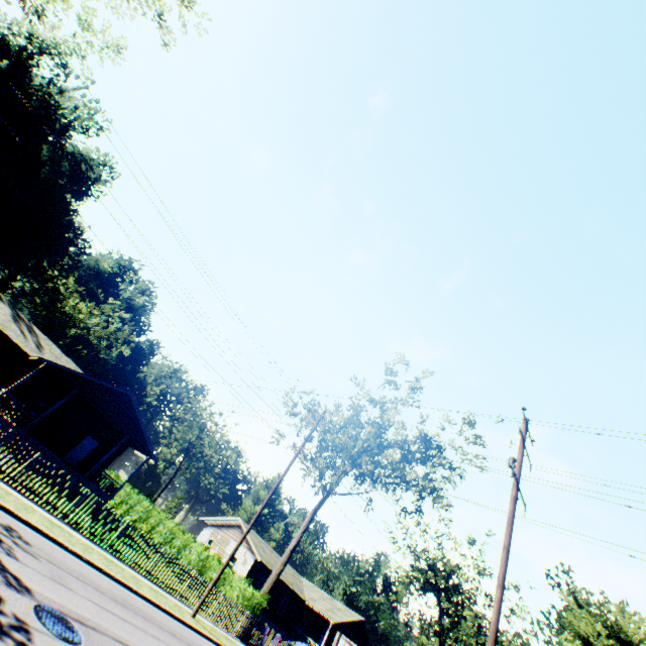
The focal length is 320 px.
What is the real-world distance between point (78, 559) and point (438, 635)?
51.4 metres

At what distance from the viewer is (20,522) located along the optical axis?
9562 millimetres

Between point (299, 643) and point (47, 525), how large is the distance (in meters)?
30.2

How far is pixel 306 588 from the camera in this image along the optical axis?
41250 mm

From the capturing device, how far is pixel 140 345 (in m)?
73.4

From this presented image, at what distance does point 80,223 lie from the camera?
3000 inches

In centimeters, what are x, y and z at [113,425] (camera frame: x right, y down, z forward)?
(-1588, 777, 2448)

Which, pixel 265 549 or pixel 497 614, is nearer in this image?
pixel 497 614

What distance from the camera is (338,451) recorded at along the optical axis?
3478 cm

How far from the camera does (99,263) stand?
76875 mm

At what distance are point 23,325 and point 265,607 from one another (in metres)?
36.5

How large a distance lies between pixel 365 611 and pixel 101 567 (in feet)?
301

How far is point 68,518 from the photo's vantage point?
13234 mm

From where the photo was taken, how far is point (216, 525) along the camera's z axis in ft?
132

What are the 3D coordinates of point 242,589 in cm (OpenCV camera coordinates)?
(-502, 1670, 2020)

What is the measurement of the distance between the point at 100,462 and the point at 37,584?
1945cm

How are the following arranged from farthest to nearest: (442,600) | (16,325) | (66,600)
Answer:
(442,600)
(16,325)
(66,600)

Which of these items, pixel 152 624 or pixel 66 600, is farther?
pixel 152 624

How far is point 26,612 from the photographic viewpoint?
5617 mm

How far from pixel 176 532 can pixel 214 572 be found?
6577 mm

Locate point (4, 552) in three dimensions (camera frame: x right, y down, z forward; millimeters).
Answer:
(-6921, 4990, 7020)

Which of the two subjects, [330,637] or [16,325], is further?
[330,637]

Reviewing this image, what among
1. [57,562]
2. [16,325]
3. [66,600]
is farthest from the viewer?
[16,325]
